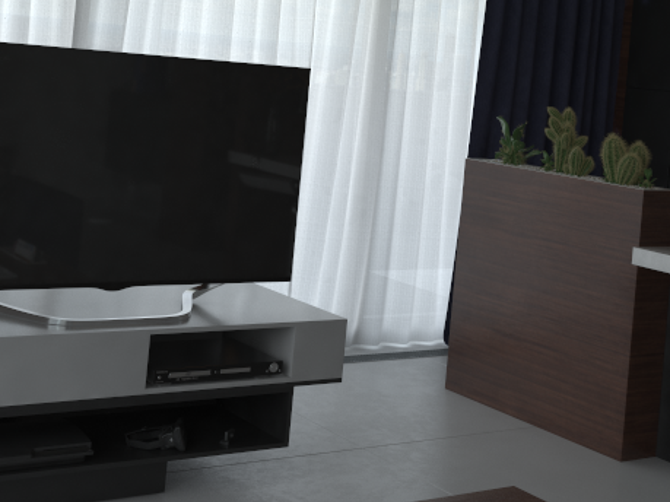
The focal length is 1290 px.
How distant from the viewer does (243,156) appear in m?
4.16

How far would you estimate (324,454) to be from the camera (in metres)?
4.54

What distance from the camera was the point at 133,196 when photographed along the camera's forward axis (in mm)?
3982

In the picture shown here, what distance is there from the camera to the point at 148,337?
12.7 ft

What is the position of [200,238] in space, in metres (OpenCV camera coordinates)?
(-0.42, -0.04, 4.13)

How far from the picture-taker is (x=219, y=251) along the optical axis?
4.17 meters

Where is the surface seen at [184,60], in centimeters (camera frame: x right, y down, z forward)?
(-47, -59, 399)

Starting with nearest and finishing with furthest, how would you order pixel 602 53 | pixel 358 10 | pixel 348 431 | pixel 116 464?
pixel 116 464
pixel 348 431
pixel 358 10
pixel 602 53

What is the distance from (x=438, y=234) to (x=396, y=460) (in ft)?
6.40

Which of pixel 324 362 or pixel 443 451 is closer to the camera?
pixel 324 362

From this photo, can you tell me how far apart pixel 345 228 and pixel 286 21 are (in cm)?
102

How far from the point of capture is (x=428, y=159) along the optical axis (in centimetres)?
625

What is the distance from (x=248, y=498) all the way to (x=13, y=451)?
722mm

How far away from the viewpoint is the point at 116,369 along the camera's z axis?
12.6ft

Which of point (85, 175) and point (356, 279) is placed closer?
point (85, 175)

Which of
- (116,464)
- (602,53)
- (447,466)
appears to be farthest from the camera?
(602,53)

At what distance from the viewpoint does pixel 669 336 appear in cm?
470

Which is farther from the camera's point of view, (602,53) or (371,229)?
(602,53)

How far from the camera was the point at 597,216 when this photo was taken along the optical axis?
4.75m

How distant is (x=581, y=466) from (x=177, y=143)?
1814 millimetres

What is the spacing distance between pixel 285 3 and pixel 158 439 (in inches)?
89.4

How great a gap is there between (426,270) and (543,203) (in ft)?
4.60

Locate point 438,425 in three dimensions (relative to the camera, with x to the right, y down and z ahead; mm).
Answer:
(392, 642, 4987)
